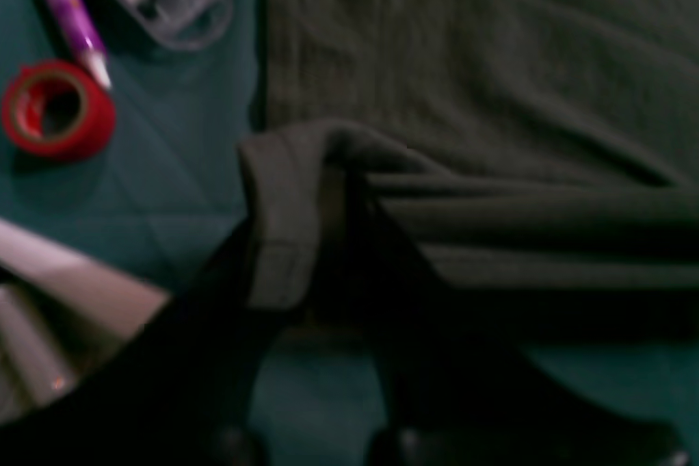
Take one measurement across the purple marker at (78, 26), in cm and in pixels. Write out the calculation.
Actual size ≈ 1.7 cm
Opposite edges: (62, 36), (91, 19)
Size in pixels = √((91 − 62)² + (36 − 19)²) = 34 px
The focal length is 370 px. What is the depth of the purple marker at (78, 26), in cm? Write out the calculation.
Depth = focal length × actual size / size in pixels = 370 × 1.7 / 34 = 18.5 cm
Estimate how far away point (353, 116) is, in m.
0.190
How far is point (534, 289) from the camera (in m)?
0.164
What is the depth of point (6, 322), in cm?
16.2
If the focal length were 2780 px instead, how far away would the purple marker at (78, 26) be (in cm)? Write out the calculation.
Depth = focal length × actual size / size in pixels = 2780 × 1.7 / 34 = 139.0 cm
